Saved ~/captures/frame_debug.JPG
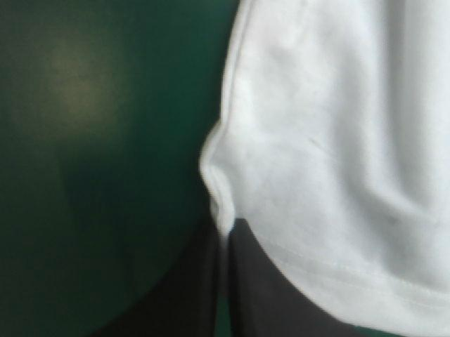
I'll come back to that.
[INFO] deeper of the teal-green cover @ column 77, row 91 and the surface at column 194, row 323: teal-green cover @ column 77, row 91
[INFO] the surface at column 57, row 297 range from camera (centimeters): 12.9
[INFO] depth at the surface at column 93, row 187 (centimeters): 11.4
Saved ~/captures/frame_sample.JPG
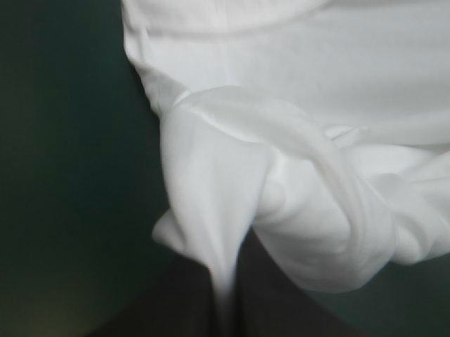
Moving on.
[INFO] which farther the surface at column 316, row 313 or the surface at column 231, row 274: surface at column 231, row 274
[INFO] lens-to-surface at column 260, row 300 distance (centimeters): 7.1
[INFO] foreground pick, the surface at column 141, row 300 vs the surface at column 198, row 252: surface at column 141, row 300
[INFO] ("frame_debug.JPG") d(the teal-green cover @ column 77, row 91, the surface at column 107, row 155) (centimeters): 2.1
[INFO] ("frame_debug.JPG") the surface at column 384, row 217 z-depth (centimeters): 12.3
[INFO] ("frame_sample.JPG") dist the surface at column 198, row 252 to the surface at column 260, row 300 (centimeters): 2.5
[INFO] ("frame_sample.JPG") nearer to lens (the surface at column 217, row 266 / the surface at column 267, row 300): surface at column 267, row 300
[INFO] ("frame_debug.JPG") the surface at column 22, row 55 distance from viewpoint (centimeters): 9.8
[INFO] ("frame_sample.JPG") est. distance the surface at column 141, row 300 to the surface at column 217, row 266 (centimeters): 2.6
